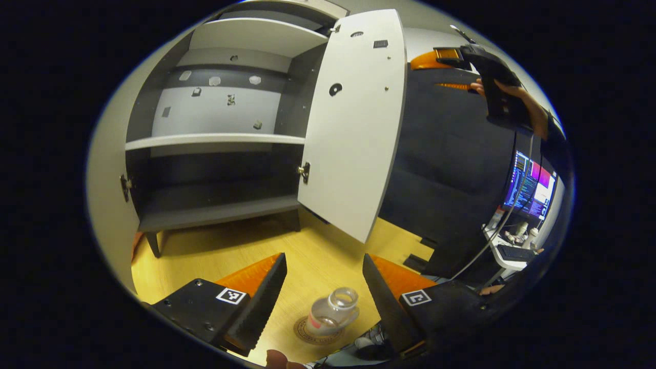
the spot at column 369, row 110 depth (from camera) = 26.1 cm.
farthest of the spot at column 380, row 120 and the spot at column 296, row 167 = The spot at column 296, row 167.
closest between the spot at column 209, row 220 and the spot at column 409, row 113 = The spot at column 209, row 220.
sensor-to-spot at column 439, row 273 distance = 97.8 cm.
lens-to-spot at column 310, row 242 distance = 47.2 cm.
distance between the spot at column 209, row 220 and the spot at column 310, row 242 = 29.9 cm.
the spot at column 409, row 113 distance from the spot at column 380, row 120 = 83.2 cm.
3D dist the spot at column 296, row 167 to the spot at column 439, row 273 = 148.3 cm.
